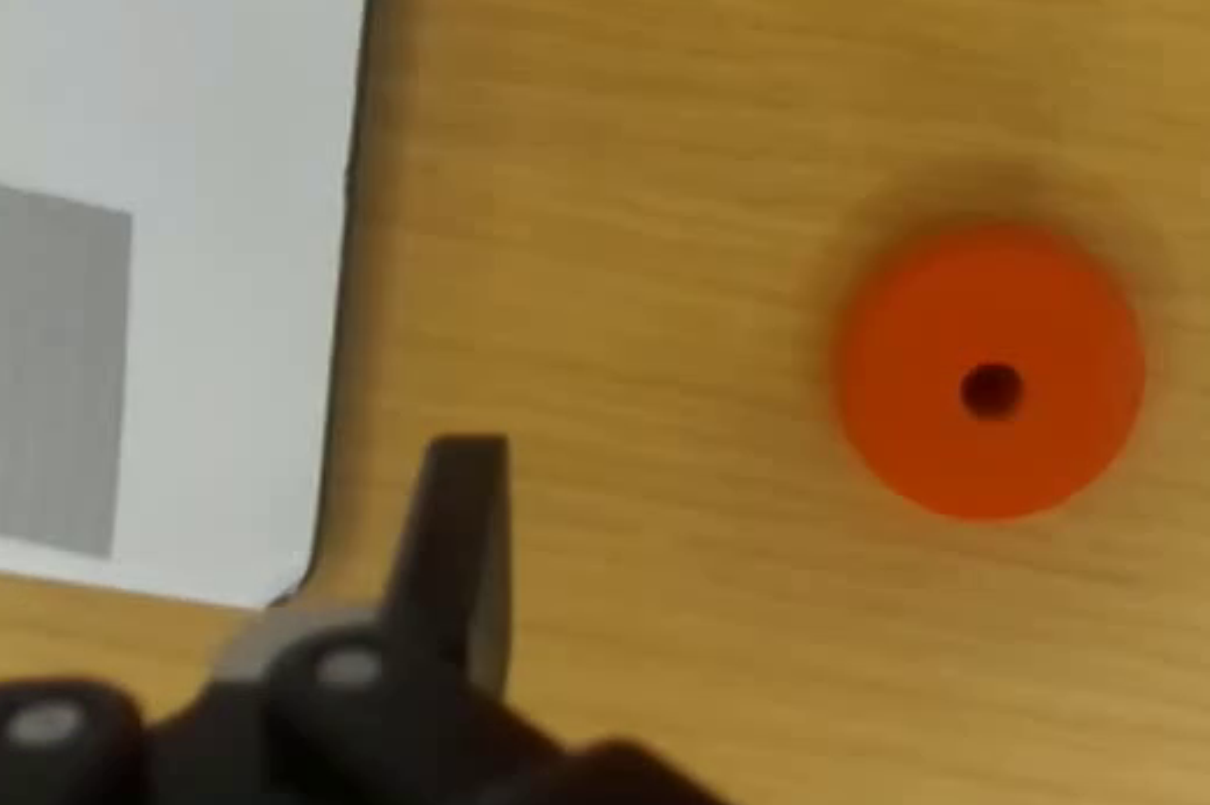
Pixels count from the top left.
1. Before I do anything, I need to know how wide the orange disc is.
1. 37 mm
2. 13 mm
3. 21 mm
1. 37 mm
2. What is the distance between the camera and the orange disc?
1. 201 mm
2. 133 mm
1. 201 mm
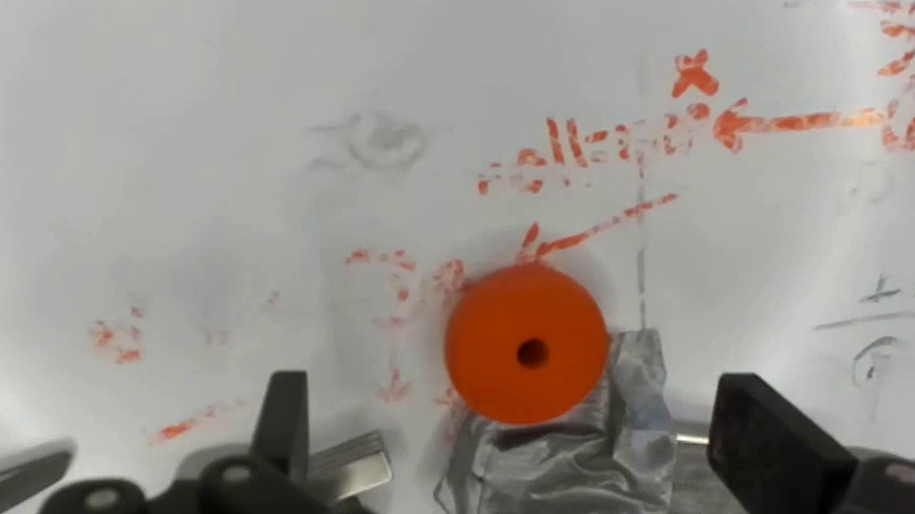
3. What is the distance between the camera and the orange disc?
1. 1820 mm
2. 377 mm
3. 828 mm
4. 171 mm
4. 171 mm
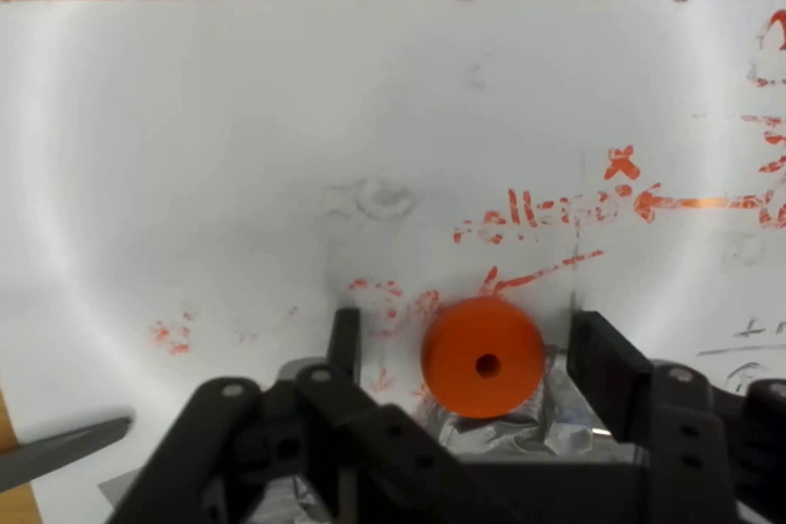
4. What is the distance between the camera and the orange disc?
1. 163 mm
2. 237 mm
1. 163 mm
